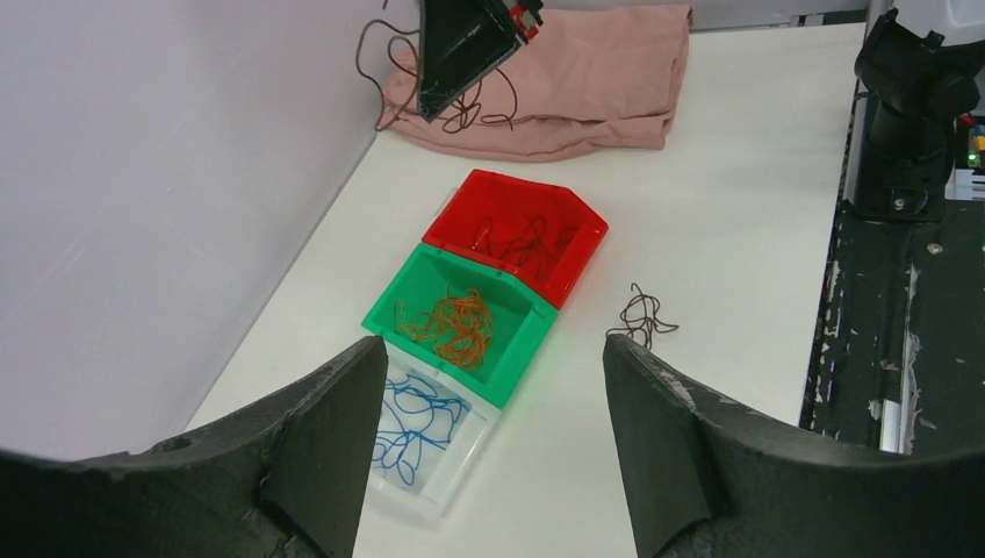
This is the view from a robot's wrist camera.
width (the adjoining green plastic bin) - 11.9 cm
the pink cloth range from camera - 74.6 cm
